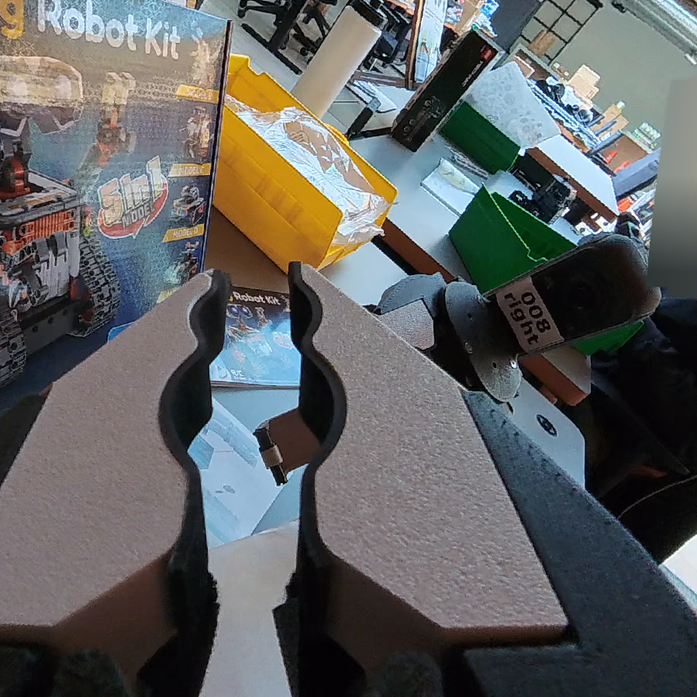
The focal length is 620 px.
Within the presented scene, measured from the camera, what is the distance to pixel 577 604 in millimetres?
71

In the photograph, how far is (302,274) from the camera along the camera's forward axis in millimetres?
127

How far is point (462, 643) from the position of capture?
0.066 metres

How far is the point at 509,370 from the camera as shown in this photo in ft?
1.210

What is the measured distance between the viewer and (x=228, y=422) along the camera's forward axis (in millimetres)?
471

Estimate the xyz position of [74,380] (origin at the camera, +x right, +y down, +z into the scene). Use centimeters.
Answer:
(-4.4, 0.5, 9.3)

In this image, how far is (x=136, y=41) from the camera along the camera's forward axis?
32.1 centimetres

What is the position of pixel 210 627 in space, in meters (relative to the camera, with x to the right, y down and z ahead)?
(-0.073, 0.142, 0.316)

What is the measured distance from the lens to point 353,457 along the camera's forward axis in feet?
0.279

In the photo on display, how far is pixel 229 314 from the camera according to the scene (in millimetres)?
568

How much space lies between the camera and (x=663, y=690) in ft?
0.211

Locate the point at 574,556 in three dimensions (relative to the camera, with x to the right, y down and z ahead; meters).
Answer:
(0.024, 0.023, 0.076)
